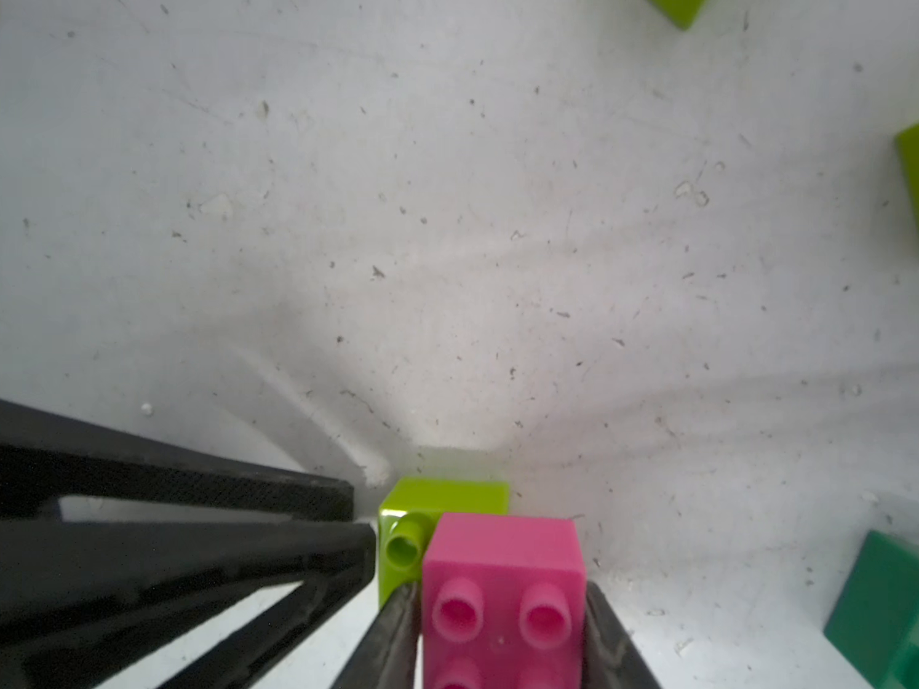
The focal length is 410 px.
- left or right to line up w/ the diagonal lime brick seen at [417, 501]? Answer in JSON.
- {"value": "left"}
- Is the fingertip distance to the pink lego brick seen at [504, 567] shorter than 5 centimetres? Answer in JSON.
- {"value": true}
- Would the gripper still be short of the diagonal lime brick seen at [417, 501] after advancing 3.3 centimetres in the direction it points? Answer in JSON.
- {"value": false}
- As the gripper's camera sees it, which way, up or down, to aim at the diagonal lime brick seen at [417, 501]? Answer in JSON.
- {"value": "up"}
